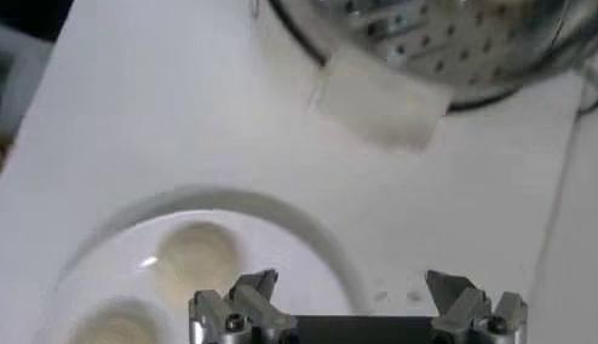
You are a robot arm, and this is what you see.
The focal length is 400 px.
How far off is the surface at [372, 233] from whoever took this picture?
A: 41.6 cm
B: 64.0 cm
A

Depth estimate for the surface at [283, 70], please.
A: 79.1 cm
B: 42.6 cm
B

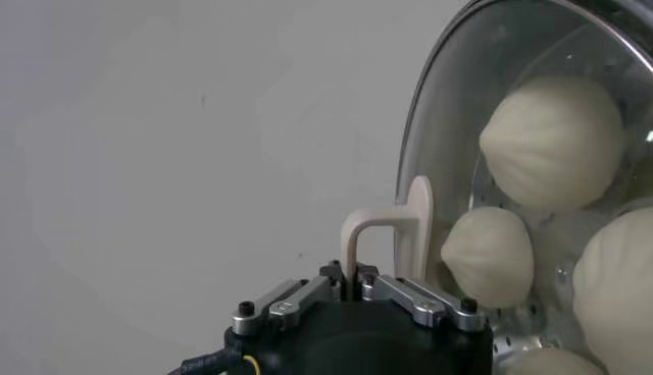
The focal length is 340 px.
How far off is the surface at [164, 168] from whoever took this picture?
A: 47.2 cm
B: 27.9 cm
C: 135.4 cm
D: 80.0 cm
A

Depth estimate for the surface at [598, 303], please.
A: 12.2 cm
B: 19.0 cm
A

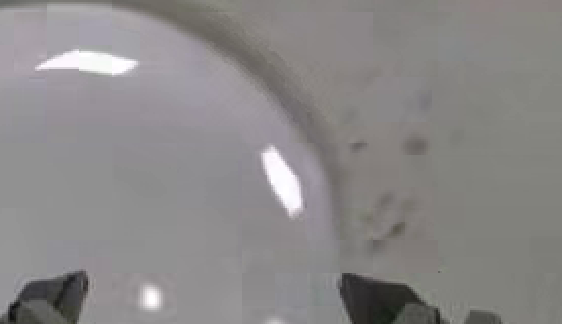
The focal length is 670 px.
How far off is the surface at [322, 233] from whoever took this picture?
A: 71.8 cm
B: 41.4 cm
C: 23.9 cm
B

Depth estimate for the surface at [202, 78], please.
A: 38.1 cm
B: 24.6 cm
A

